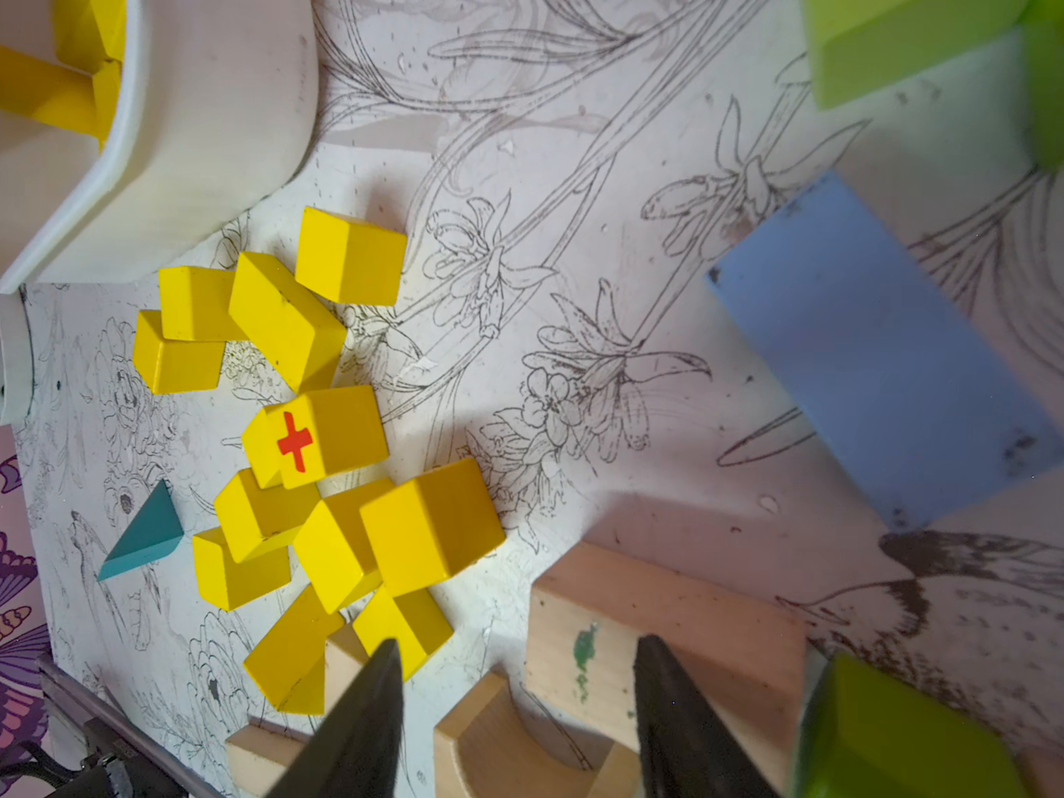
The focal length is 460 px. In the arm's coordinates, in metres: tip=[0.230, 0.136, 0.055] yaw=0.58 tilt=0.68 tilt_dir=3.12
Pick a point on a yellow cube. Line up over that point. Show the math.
Yellow cube: at (430, 523)
Spot straight below the gripper: (567, 619)
Error right in the image ~ -0.045 m
Error up in the image ~ 0.013 m
Image right, in the arm's axes = (cos(yaw), sin(yaw)) = (cos(0.58), sin(0.58)) = (0.836, 0.548)
Image up, in the arm's axes = (-sin(yaw), cos(yaw)) = (-0.548, 0.836)
Move = error right * image right + error up * image up = -0.045 * (0.836, 0.548) + 0.013 * (-0.548, 0.836) = (-0.045, -0.014) m
Target = tip + move = (0.230, 0.136) + (-0.045, -0.014) = (0.185, 0.122) m
Length of the move = sqrt((-0.045)**2 + (-0.014)**2) = 0.047 m
Already lined up (within 0.02 m)? 0.047 >= 0.02, so no
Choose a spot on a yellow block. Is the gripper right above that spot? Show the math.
Yellow block: at (293, 329)
Spot straight below the gripper: (567, 619)
Error right in the image ~ -0.130 m
Error up in the image ~ 0.067 m
Image right, in the arm's axes = (cos(yaw), sin(yaw)) = (cos(0.58), sin(0.58)) = (0.836, 0.548)
Image up, in the arm's axes = (-sin(yaw), cos(yaw)) = (-0.548, 0.836)
Move = error right * image right + error up * image up = -0.130 * (0.836, 0.548) + 0.067 * (-0.548, 0.836) = (-0.145, -0.015) m
Target = tip + move = (0.230, 0.136) + (-0.145, -0.015) = (0.085, 0.121) m
Length of the move = sqrt((-0.145)**2 + (-0.015)**2) = 0.146 m
Lined up (within 0.02 m)? 0.146 >= 0.02, so no
